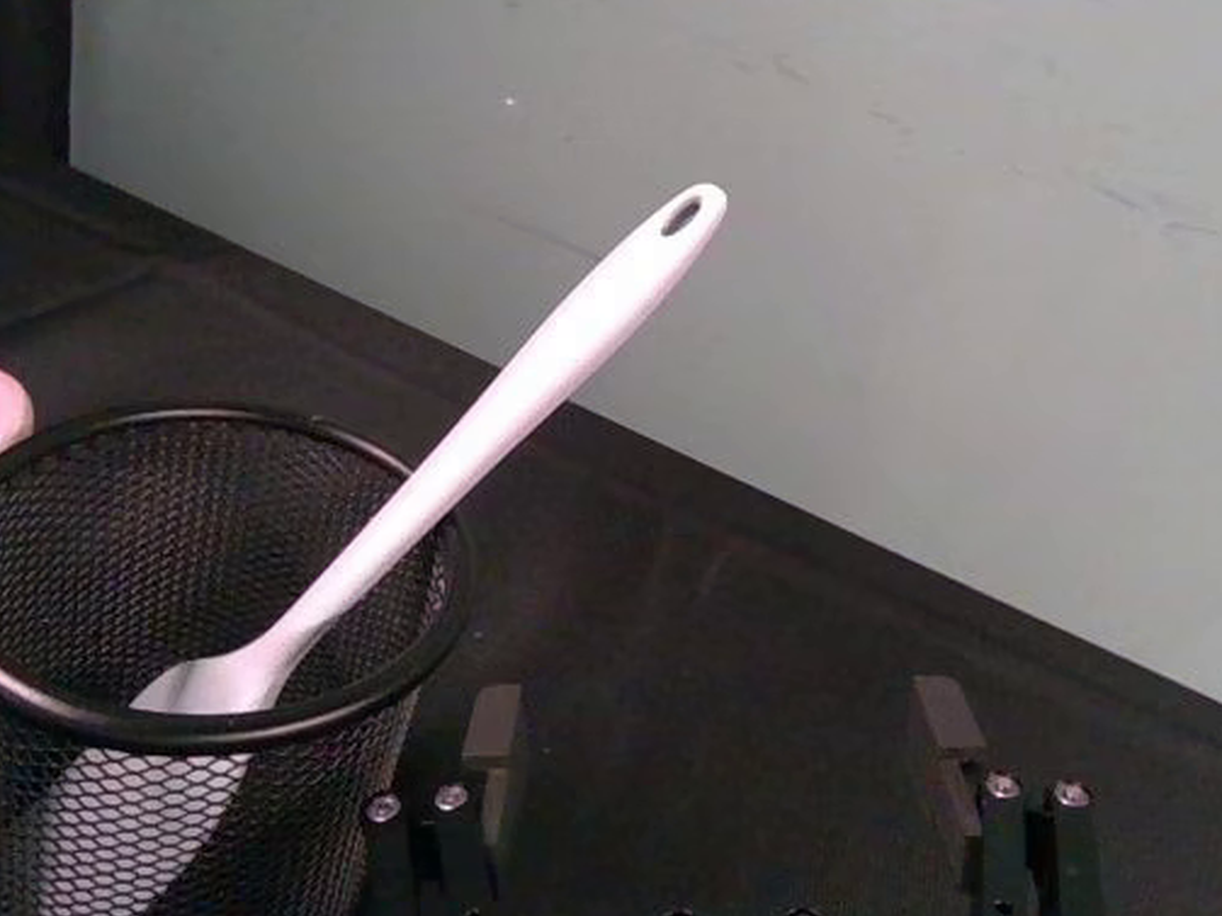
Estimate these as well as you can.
the handle at (635, 278) width (real) (cm) ... 1.2
the handle at (635, 278) span (cm) ... 12.7
distance between the handle at (635, 278) and the spoon at (122, 812) (cm) ... 12.4
camera-to-spoon at (122, 812) distance (cm) ... 14.6
the handle at (635, 278) range from camera (cm) ... 18.9
